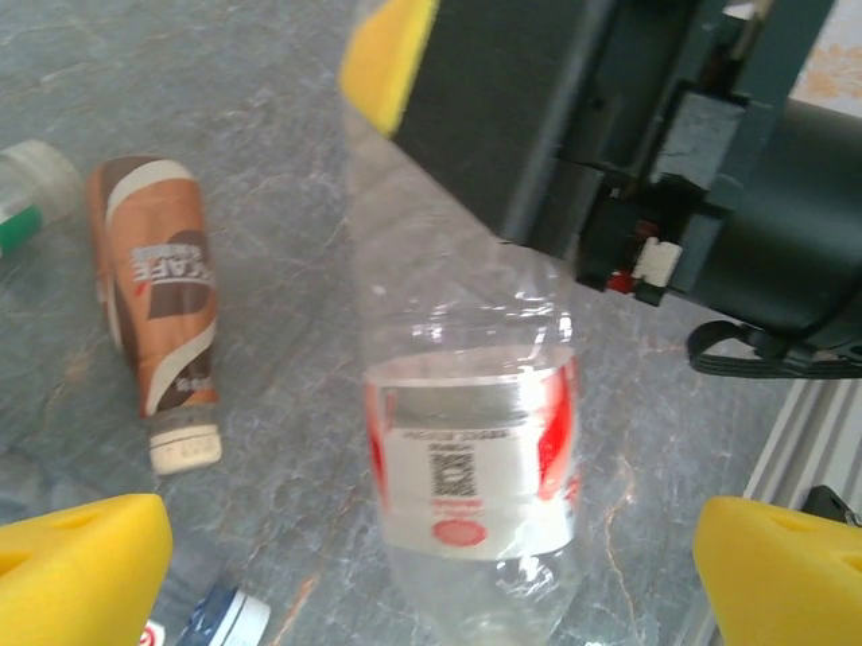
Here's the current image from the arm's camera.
Prompt: Pushed sideways the long way to the frame's border, which border does the white-green bottle at pixel (x=41, y=182) hit, right or left?
Response: right

Prompt: For the brown bottle at pixel (x=156, y=288) to come early in a sideways sweep across the picture, which side should the sweep start on, left or right?
Response: left

Prompt: If the camera had to face away from the white-green bottle at pixel (x=41, y=182), which way would it rotate, left or right?
Response: right

Prompt: If this image were displayed mirrored, would the brown bottle at pixel (x=156, y=288) show up on the left or right half?
Response: right

Prompt: In a top-to-bottom list of what's in the photo, would the white-green bottle at pixel (x=41, y=182) be placed ahead of the brown bottle at pixel (x=156, y=288)?
Response: yes

